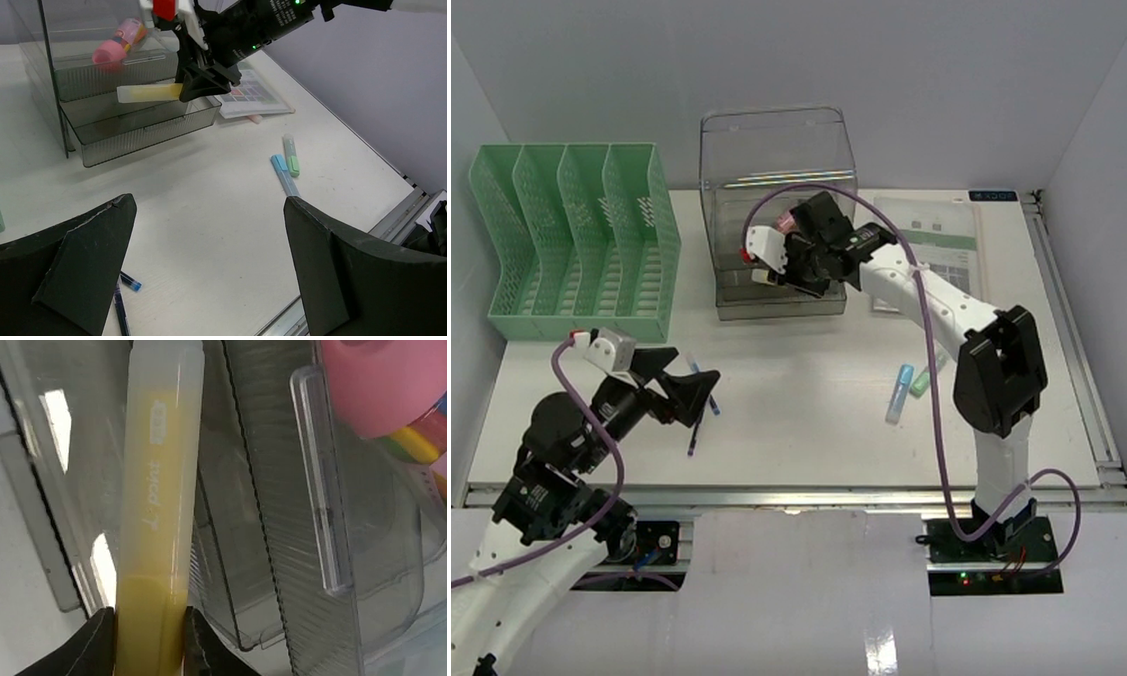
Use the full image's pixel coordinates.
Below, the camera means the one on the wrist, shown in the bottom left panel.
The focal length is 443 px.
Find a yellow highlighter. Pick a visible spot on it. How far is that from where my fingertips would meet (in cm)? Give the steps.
Where the fingertips would meet: at (149, 617), depth ≈ 14.9 cm
Yellow highlighter: at (161, 515), depth ≈ 12.9 cm
Forward = object depth − fingertip depth = 12.9 − 14.9 = -2.0 cm
Right of the fingertips ≈ 0.4 cm
Down from the fingertips ≈ -3.2 cm
Total distance = √(forward² + right² + down²) = √((-2.0)² + 0.4² + (-3.2)²) = 3.8 cm
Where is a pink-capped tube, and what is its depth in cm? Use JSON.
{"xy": [404, 370], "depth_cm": 13.3}
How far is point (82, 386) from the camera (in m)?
0.245
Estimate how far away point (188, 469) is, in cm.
12.9
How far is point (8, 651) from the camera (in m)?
0.272
